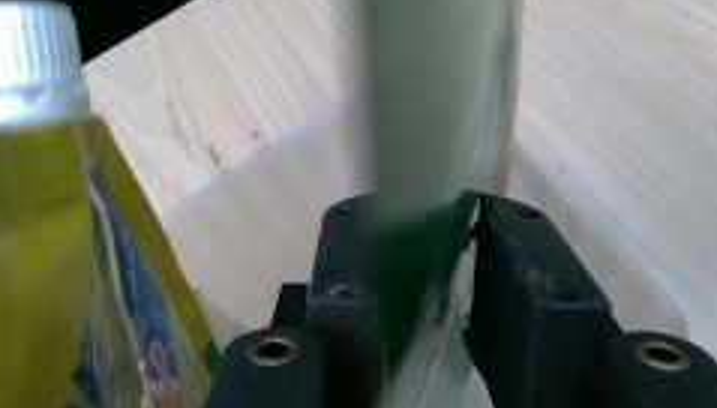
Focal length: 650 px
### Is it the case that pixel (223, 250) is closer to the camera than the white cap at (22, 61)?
nope

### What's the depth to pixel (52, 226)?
roughly 0.117 m

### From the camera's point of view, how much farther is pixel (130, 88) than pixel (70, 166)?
roughly 0.263 m

